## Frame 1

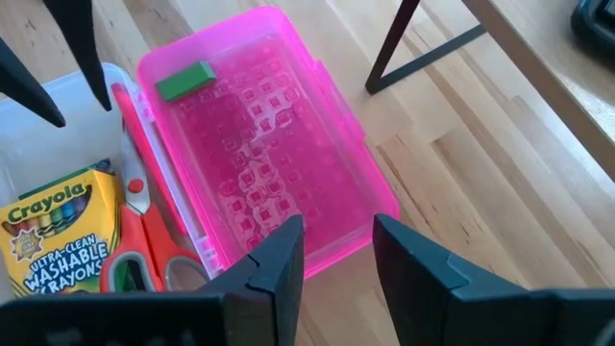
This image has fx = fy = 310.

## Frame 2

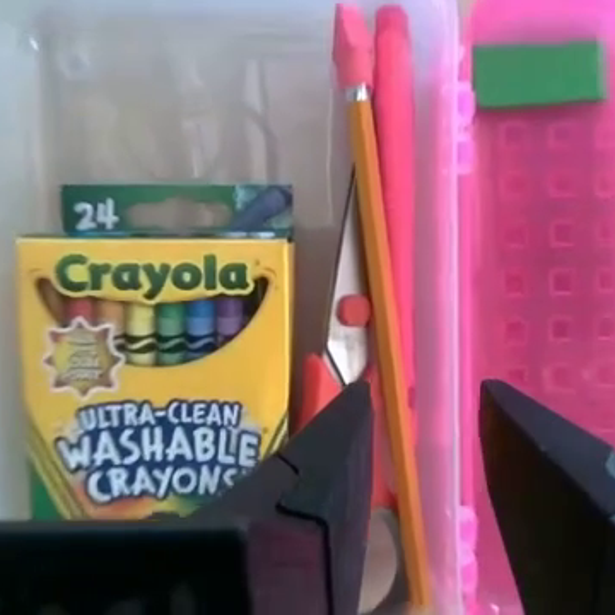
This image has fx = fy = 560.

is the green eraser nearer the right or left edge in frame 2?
Right.
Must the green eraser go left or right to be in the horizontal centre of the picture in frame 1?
Right.
